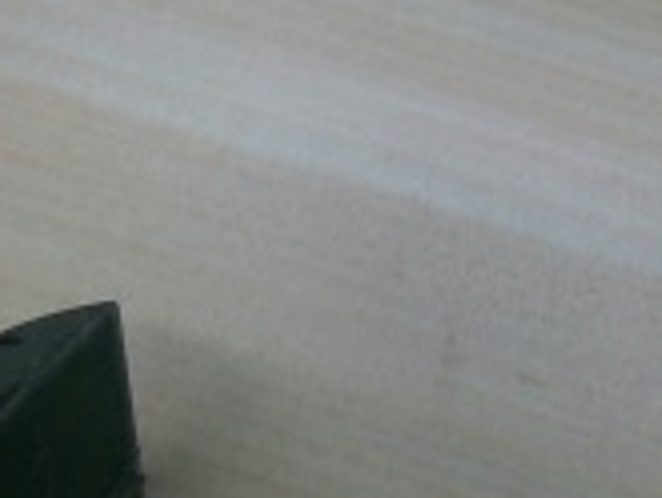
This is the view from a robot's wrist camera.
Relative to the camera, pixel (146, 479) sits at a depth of 10 centimetres.
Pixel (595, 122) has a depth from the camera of 12 centimetres.
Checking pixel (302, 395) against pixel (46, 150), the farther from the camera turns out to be pixel (46, 150).
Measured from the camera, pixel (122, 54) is 13 centimetres away.
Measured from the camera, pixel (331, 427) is 10 centimetres away.
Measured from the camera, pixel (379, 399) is 10 centimetres away.
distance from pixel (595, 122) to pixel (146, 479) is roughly 7 centimetres
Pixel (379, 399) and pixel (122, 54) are 6 centimetres apart.
